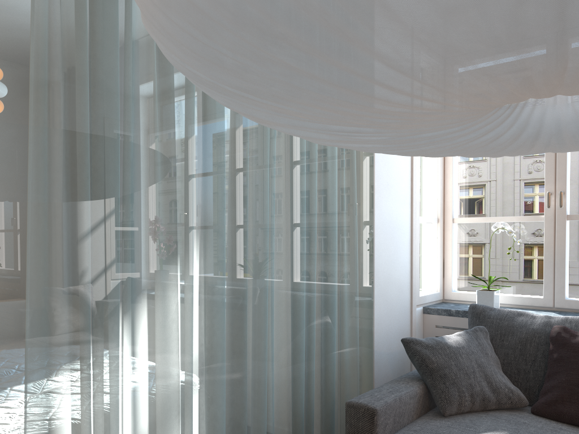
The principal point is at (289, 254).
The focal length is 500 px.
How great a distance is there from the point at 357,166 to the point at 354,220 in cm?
28

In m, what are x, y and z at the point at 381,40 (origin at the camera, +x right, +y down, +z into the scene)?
(0.11, -0.25, 0.59)

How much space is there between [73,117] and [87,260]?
406 mm

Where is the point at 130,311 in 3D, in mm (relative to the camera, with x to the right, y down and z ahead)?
(-495, 176, 1554)

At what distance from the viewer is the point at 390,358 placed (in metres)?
2.88

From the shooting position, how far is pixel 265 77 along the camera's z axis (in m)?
0.77

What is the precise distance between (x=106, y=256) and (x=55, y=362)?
0.33m

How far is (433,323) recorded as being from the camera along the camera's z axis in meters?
3.17

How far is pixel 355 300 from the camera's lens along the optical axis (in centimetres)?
258

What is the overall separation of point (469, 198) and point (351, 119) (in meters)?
63.7

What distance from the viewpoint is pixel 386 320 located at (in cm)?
284

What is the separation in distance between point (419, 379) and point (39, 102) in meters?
1.99

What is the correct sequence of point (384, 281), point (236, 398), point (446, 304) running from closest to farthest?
point (236, 398), point (384, 281), point (446, 304)

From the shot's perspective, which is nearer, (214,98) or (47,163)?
(214,98)

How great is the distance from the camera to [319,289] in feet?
7.64

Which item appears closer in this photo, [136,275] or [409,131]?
[409,131]

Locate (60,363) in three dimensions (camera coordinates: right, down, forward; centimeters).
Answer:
(-63, 30, 138)

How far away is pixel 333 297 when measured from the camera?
7.94ft

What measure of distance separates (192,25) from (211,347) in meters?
1.31

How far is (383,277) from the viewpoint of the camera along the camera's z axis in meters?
2.80

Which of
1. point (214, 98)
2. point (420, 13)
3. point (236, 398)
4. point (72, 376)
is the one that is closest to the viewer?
point (420, 13)

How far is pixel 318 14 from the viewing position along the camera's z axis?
1.86ft

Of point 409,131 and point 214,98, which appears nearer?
point 409,131
